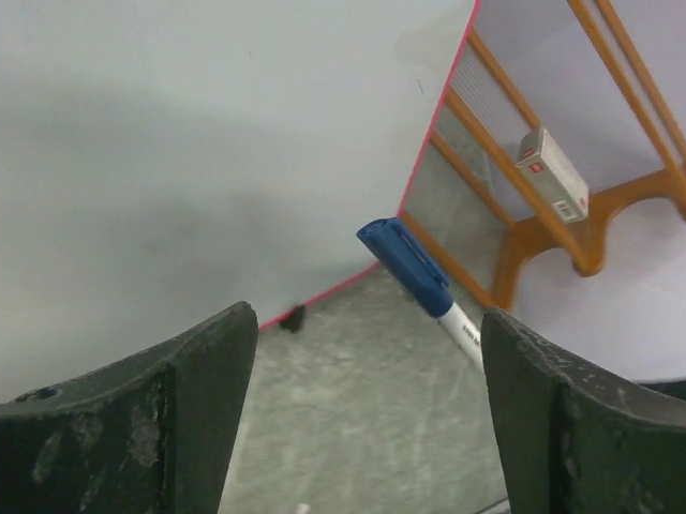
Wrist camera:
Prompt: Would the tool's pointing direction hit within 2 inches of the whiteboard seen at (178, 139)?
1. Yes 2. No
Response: 2

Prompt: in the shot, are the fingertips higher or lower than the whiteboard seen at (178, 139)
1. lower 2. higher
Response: 1

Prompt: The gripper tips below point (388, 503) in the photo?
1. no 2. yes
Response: 1

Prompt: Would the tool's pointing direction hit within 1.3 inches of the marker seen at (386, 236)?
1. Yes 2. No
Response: 1

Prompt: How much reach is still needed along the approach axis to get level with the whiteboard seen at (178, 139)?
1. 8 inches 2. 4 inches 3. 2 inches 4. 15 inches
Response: 2

